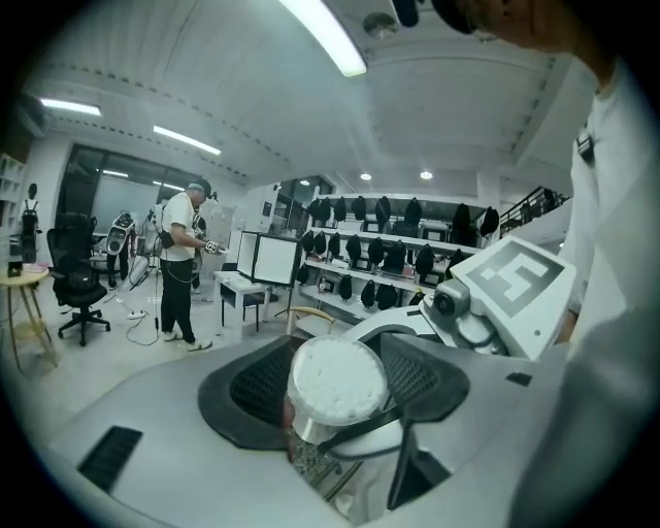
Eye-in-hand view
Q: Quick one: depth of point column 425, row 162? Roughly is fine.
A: 195 centimetres
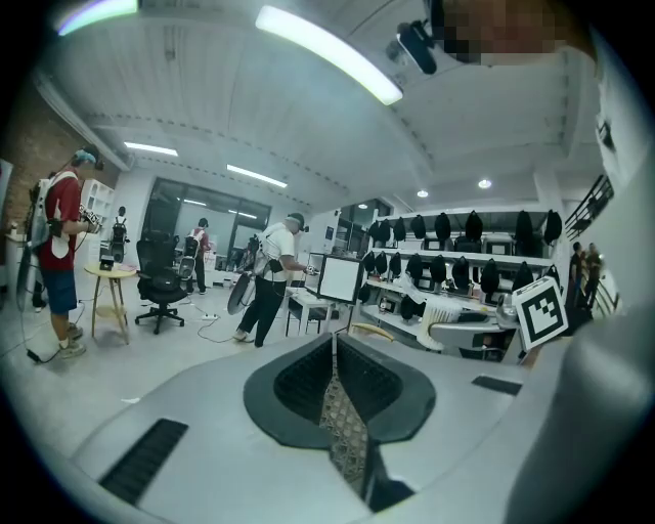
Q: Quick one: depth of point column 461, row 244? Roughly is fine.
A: 129 centimetres
